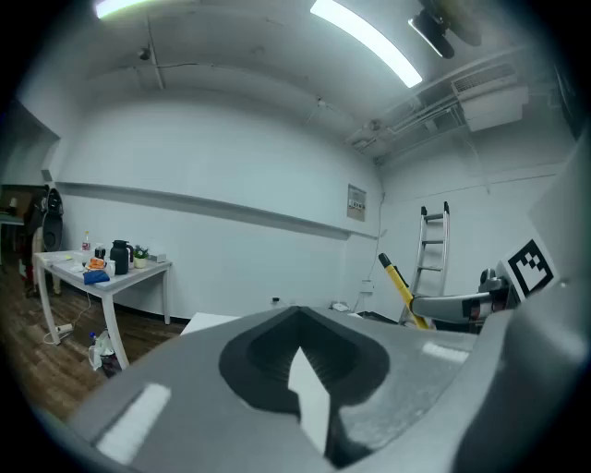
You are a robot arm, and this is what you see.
### So how far away from us is the point at 384,244 in this picture? Roughly is fine. Answer in a sentence.
It's about 2.1 meters away.

### Check whether the point at 418,301 lies at a greater depth than the point at 380,271.
No

### Estimate the distance between the camera and the point at 373,208. Roughly is fine. Tell me briefly.
About 2.2 meters from the camera.

### How far would I have to move to get from the point at 373,208 to the point at 418,301 in a straight line? Roughly is fine. Answer in a sentence.
It comes to 2.5 meters.

### What is the depth value of the point at 386,166? Roughly is fine. Tell me briefly.
About 2.2 meters.

### Range to the point at 406,235? Roughly is fine. Answer in a sentence.
It's 1.8 meters away.

### Estimate how far from the lens the point at 399,131 is. Roughly is fine. Answer in a sentence.
That's 1.5 meters.

### Please compute the straight-line distance between the point at 386,166 and the point at 399,131. Roughly is fine. Answer in a sentence.
My estimate is 0.8 meters.

